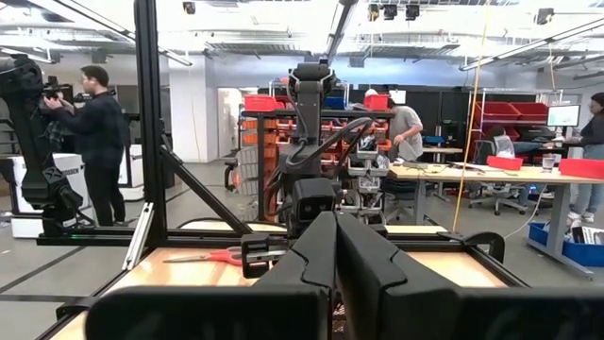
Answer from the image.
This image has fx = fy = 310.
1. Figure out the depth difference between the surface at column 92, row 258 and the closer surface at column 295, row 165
~2.01 m.
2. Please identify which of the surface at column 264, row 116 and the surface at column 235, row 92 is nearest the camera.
The surface at column 264, row 116.
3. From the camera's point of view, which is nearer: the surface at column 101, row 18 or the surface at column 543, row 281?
The surface at column 543, row 281.
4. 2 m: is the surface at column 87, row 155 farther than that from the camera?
Yes.
